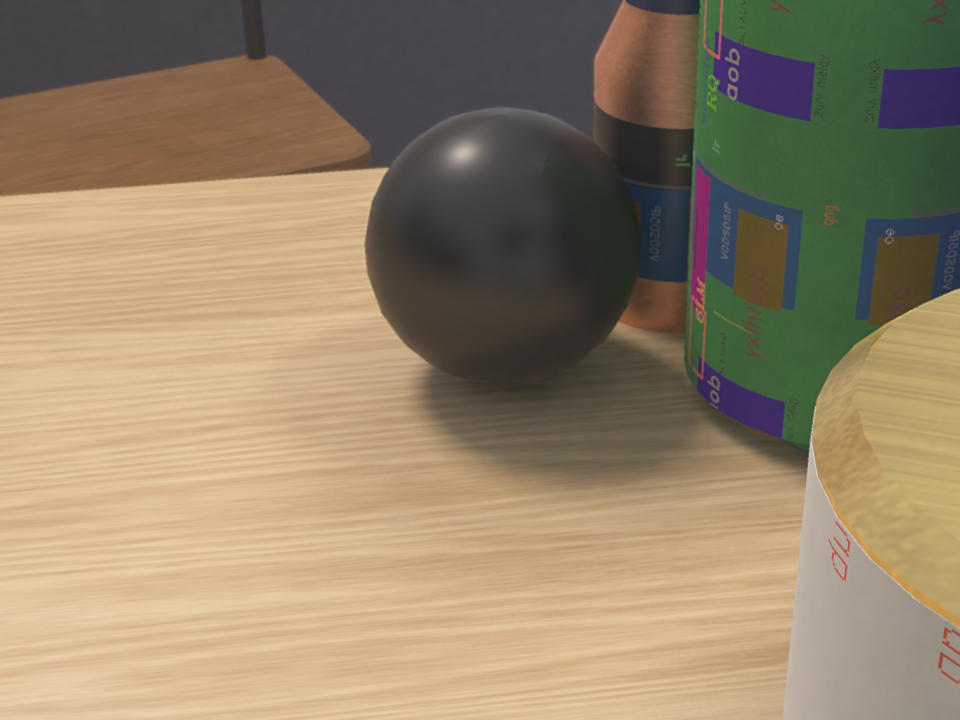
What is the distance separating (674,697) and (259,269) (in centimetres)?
20.2

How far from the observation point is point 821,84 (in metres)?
0.281

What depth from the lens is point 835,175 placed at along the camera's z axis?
288 millimetres

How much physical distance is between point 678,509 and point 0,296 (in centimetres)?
20.8

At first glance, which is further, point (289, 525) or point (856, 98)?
point (289, 525)

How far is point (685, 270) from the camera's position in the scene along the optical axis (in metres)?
0.368

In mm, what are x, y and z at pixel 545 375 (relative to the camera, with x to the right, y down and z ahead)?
(15, 4, 343)

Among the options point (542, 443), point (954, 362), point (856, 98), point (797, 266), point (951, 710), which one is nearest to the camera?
point (951, 710)

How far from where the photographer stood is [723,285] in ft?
1.046

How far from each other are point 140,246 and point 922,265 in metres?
0.235

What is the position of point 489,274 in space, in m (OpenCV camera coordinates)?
(0.002, -0.019, 0.318)

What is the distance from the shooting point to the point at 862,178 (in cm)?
28.7

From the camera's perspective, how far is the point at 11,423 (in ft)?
1.152

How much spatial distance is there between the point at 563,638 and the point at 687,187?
12.8 cm

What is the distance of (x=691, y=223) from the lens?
0.333m

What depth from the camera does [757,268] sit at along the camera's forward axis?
30.8 centimetres

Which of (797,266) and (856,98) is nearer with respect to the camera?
(856,98)

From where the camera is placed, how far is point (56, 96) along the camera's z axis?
6.398 feet

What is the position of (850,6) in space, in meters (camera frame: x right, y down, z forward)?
(0.069, -0.066, 0.271)

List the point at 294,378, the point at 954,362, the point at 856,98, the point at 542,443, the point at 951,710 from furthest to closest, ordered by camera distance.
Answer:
the point at 294,378 → the point at 542,443 → the point at 856,98 → the point at 954,362 → the point at 951,710

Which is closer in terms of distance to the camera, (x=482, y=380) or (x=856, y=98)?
(x=856, y=98)

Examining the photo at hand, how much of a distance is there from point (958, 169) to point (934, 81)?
0.067 feet

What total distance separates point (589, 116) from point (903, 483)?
2978 millimetres
